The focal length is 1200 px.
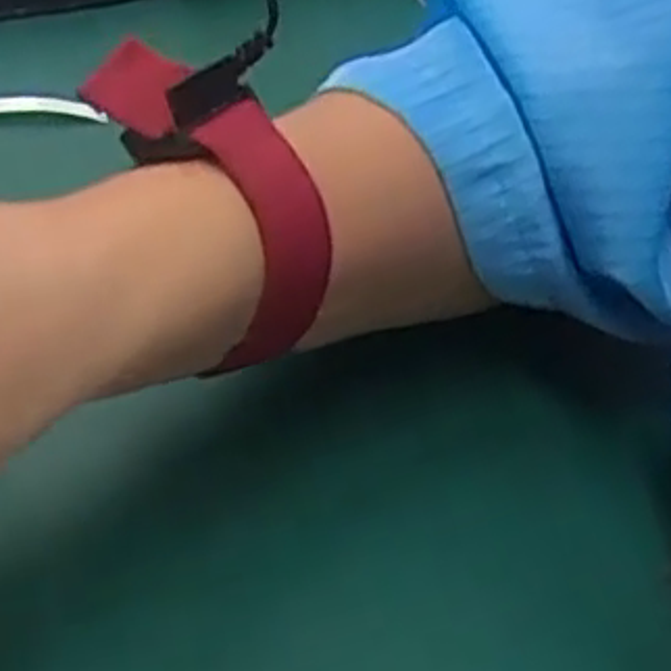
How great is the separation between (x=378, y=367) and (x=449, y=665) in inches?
3.18

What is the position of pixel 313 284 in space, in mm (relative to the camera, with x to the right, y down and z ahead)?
(-5, -11, 249)

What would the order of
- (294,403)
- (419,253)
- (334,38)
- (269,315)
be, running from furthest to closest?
(334,38), (294,403), (419,253), (269,315)

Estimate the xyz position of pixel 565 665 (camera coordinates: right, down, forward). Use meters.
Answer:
(0.047, 0.067, 0.259)

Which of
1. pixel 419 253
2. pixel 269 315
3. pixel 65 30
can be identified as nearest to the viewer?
pixel 269 315

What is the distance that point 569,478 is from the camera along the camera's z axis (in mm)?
294

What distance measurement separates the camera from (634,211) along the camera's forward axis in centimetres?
27.0

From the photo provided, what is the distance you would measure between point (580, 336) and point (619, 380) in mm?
15

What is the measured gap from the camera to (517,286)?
29.4 centimetres

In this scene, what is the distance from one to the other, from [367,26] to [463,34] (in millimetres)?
205

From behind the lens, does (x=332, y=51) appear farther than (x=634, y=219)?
Yes

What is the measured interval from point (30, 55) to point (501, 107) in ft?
0.73

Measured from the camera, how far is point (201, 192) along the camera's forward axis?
230mm

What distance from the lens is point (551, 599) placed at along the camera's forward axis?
0.886 feet

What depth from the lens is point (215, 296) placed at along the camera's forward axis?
0.23 meters

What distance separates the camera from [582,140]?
267 millimetres

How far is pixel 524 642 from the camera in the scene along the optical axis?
262mm

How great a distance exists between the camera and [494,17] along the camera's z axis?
0.983 ft

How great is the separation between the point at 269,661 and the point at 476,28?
6.29 inches

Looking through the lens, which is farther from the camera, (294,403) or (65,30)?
(65,30)

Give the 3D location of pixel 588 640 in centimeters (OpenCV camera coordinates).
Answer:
(5.2, 6.3, 26.3)

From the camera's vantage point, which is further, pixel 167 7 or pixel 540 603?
pixel 167 7

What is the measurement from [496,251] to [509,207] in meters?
0.01
